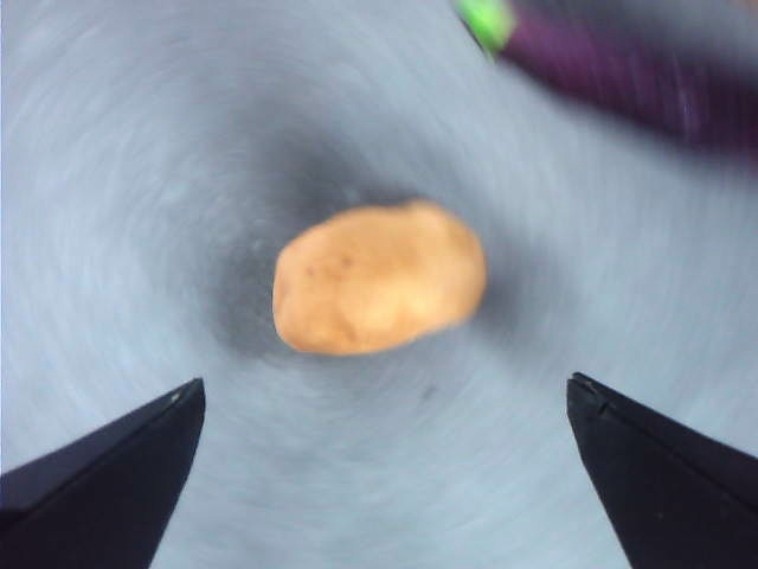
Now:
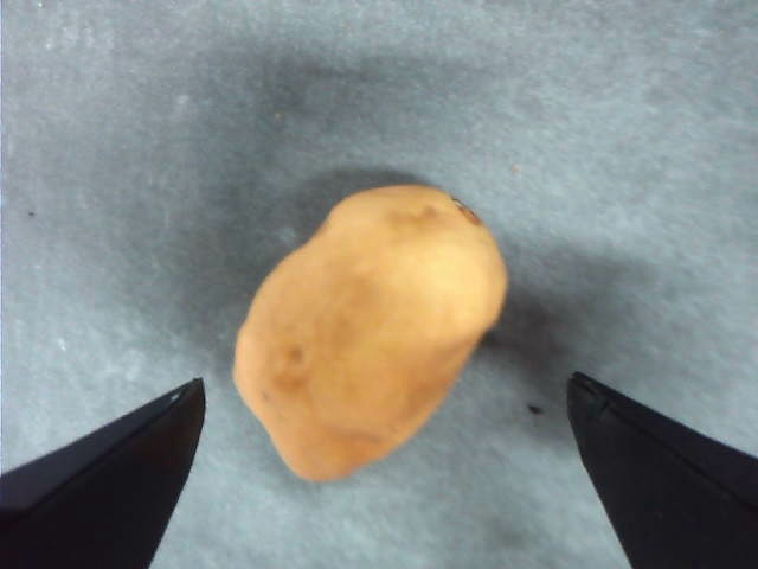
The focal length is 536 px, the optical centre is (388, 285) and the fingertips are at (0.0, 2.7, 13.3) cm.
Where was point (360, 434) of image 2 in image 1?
[349, 328]
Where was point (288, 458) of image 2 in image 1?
[291, 315]
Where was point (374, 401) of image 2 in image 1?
[374, 315]
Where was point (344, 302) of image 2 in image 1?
[397, 253]
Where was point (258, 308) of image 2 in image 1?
[342, 225]
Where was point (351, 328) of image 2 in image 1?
[392, 269]
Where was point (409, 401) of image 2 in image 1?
[393, 327]
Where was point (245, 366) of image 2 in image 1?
[310, 248]
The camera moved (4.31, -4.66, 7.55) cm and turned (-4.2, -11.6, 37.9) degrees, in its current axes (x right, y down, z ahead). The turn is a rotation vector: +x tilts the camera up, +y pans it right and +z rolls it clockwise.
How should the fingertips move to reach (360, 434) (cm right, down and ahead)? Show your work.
Match in image 1: (349, 328)
Lens distortion: small
Without the rotation = (349, 328) rotated by (4.2, 11.6, -37.9) degrees = (473, 272)
Parallax in y = 272 - 434 = -162 px
Pixels from centre = 272 - 285 = -13 px
Depth = (focal length · move down - pixels from centre · move ahead) / parallax = (536 · (-4.66) - (-13) · 7.55) / (-162) = (-2497.76 - (-98.15)) / (-162) = -2399.61 / (-162) = 14.8 cm
Right of the camera = (x - centre x) · depth / focal length = (360 - 388) · 14.8 / 536 = -0.8 cm
Down from the camera = (y - centre y) · depth / focal length = (434 - 285) · 14.8 / 536 = 4.1 cm
Offset = (right, down, depth) - fingertips = (-0.8, 4.1, 14.8) - (0.0, 2.7, 13.3) = (-0.8, 1.4, 1.5) cm
Would closing now pinch that exact spot? no
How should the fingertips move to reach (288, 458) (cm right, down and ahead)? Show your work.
Match in image 1: (291, 315)
Lens distortion: small
Without the rotation = (291, 315) rotated by (4.2, 11.6, -37.9) degrees = (419, 296)
Parallax in y = 296 - 458 = -162 px
Pixels from centre = 296 - 285 = 11 px
Depth = (focal length · move down - pixels from centre · move ahead) / parallax = (536 · (-4.66) - 11 · 7.55) / (-162) = (-2497.76 - 83.05) / (-162) = -2580.81 / (-162) = 15.9 cm
Right of the camera = (x - centre x) · depth / focal length = (288 - 388) · 15.9 / 536 = -3.0 cm
Down from the camera = (y - centre y) · depth / focal length = (458 - 285) · 15.9 / 536 = 5.1 cm
Offset = (right, down, depth) - fingertips = (-3.0, 5.1, 15.9) - (0.0, 2.7, 13.3) = (-3.0, 2.4, 2.6) cm
Would closing now pinch that exact spot? no
